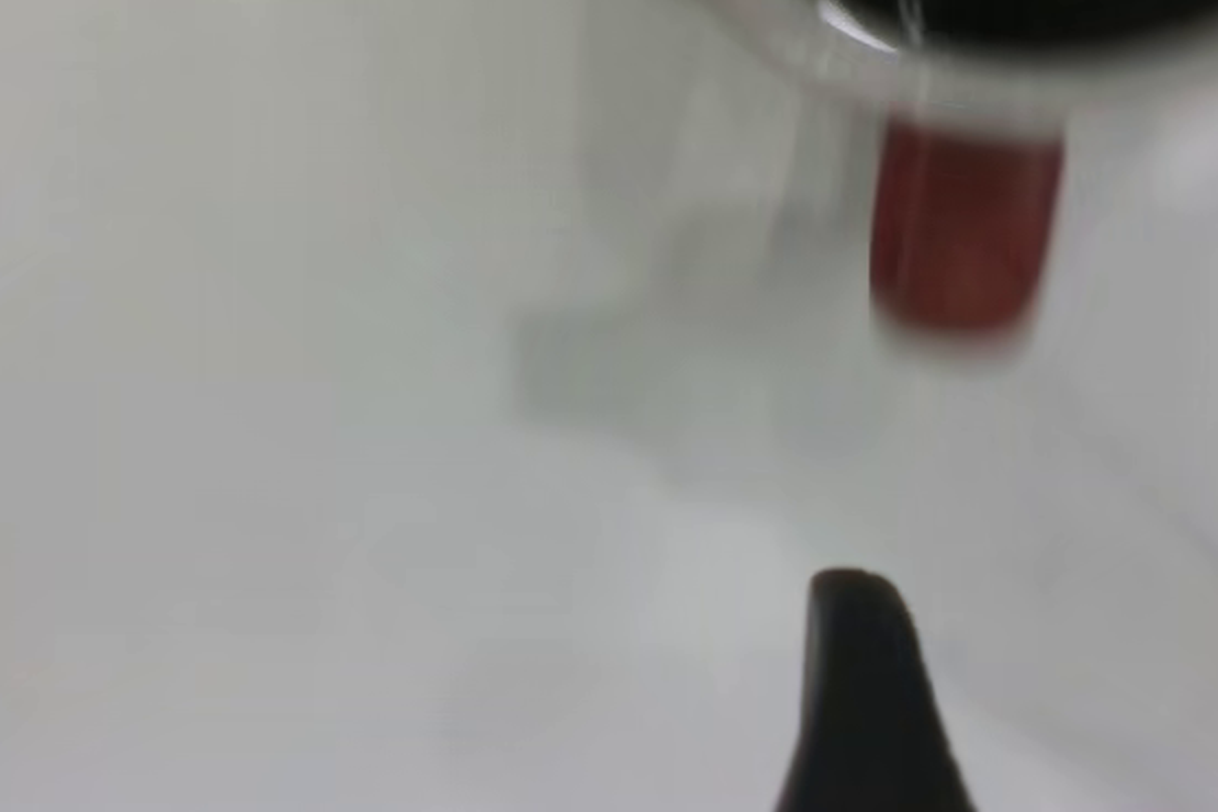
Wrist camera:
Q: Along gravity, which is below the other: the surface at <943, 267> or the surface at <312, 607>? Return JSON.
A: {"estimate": "surface at <312, 607>"}
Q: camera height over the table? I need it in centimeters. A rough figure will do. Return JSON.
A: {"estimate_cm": 24}
